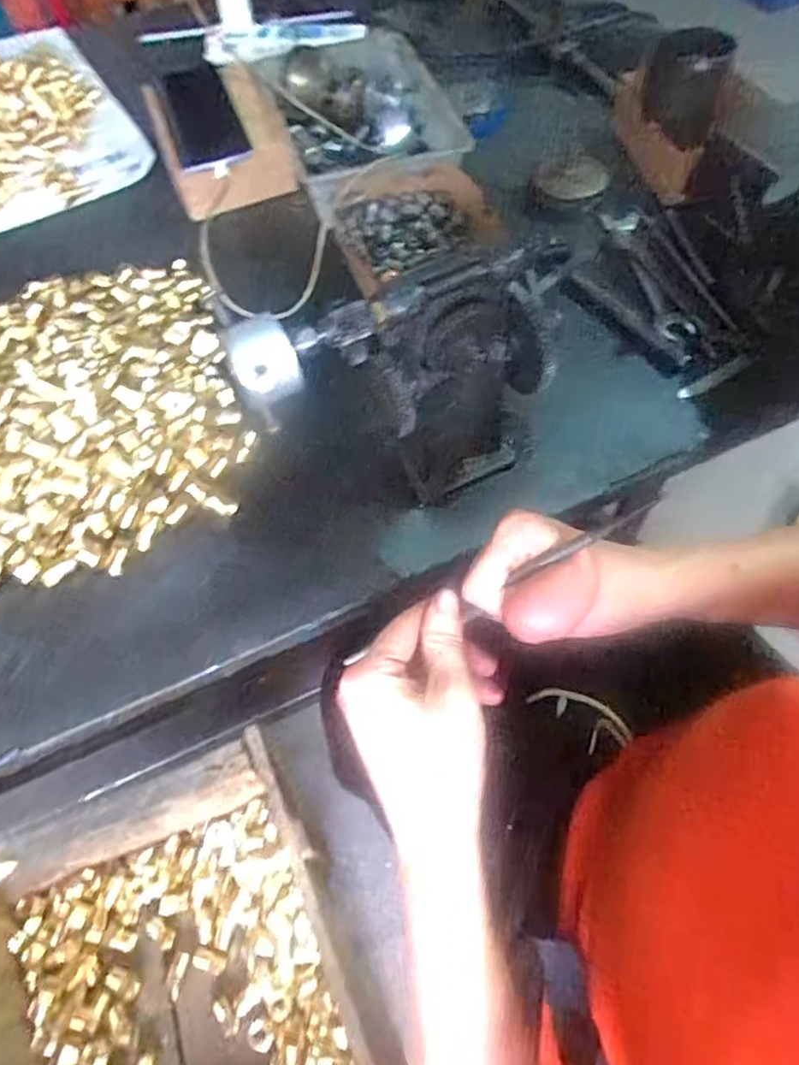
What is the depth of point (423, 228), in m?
0.623
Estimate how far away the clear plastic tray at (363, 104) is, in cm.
72.9
